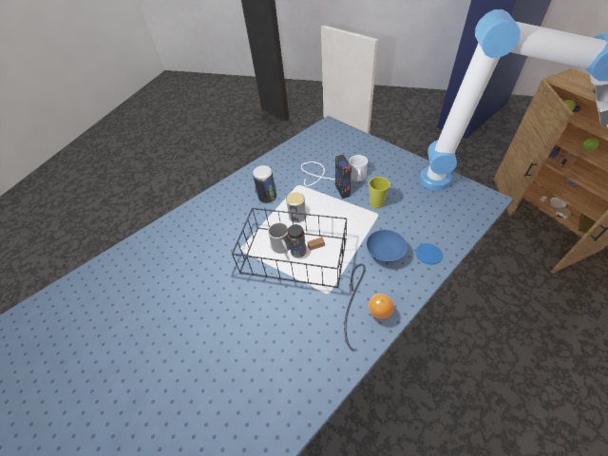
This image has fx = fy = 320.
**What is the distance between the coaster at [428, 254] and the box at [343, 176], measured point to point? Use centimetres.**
Roughly 44.1 cm.

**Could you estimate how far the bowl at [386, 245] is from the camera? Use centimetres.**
Roughly 119.4 cm.

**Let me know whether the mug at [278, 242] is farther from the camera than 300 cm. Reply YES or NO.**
NO.

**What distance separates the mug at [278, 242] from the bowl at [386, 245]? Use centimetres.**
Roughly 40.1 cm.

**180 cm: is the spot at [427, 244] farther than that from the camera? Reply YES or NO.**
NO.

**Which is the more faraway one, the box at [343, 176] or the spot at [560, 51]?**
The box at [343, 176].

